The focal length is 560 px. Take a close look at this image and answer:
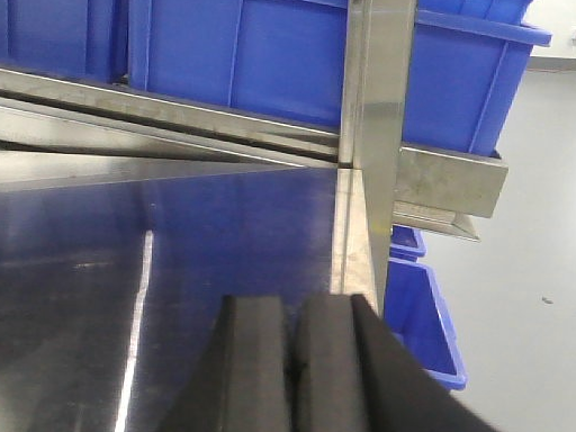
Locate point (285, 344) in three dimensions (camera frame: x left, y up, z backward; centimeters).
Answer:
(0.0, -2.2, -9.9)

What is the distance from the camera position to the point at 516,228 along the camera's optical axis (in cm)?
242.6

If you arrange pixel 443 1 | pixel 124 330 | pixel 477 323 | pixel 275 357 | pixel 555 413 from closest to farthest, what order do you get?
pixel 275 357 → pixel 124 330 → pixel 443 1 → pixel 555 413 → pixel 477 323

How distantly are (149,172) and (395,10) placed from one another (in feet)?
0.932

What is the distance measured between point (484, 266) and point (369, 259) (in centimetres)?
186.9

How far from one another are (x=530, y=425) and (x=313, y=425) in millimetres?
1580

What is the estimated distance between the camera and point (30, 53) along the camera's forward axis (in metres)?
0.684

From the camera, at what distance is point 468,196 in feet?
2.001

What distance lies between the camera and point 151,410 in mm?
286

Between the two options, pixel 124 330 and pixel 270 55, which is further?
pixel 270 55

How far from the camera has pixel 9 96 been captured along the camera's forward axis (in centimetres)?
62.3

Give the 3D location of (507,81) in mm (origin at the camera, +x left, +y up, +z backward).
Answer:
(-226, 138, -567)

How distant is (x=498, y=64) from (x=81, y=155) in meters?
0.446

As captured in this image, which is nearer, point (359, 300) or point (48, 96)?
point (359, 300)

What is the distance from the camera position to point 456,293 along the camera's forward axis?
1.964 m

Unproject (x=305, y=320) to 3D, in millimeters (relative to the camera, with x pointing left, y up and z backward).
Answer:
(-3, -20, -106)

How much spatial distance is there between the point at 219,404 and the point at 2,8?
0.720m

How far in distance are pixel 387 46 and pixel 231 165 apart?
0.653 ft

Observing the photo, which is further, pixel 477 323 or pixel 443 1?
pixel 477 323

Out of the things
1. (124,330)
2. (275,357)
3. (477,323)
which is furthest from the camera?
(477,323)

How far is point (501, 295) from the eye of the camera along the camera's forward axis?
1963 mm

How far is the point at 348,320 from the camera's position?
106 mm

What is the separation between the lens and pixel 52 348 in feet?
1.017
